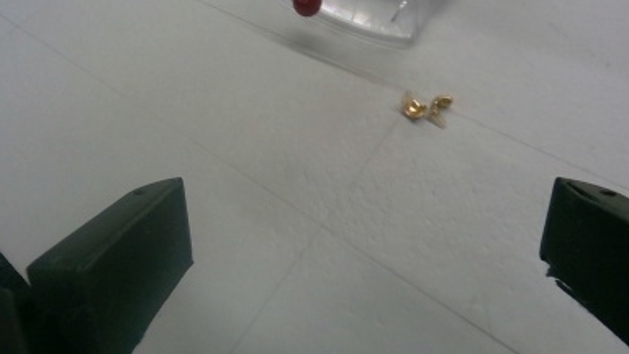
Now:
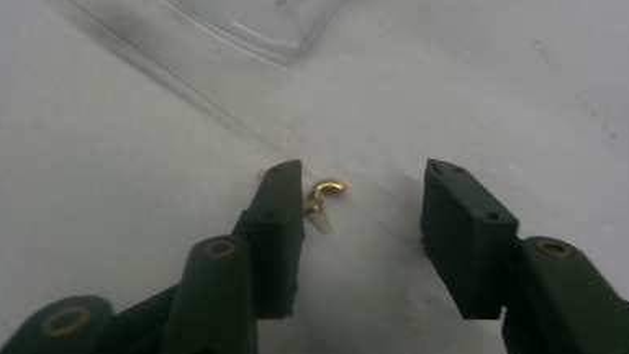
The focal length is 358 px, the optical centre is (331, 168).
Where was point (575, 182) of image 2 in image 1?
[590, 90]
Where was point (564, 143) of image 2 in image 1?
[578, 72]
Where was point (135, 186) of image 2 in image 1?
[326, 115]
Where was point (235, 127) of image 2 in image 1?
[379, 81]
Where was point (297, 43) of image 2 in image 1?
[410, 35]
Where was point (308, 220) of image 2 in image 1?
[430, 121]
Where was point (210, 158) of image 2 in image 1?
[367, 98]
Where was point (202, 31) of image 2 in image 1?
[350, 38]
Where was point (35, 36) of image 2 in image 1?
[255, 50]
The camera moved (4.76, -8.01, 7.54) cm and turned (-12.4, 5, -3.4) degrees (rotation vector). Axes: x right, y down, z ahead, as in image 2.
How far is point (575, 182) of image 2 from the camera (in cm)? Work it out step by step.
In image 1: (590, 90)
Lens distortion: small
With the camera's turn undone = (590, 90) rotated by (12.4, -5, 3.4) degrees = (567, 26)
Parallax in y = 26 - 182 = -156 px
Pixels from centre = 26 - 168 = -142 px
Depth = (focal length * move down - pixels from centre * move ahead) / parallax = (358 * (-8.01) - (-142) * 7.54) / (-156) = (-2867.58 - (-1070.68)) / (-156) = -1796.9 / (-156) = 11.5 cm
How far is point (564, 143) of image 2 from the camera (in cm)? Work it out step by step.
In image 1: (578, 72)
Lens distortion: small
With the camera's turn undone = (578, 72) rotated by (12.4, -5, 3.4) degrees = (559, 6)
Parallax in y = 6 - 143 = -137 px
Pixels from centre = 6 - 168 = -162 px
Depth = (focal length * move down - pixels from centre * move ahead) / parallax = (358 * (-8.01) - (-162) * 7.54) / (-137) = (-2867.58 - (-1221.48)) / (-137) = -1646.1 / (-137) = 12.0 cm
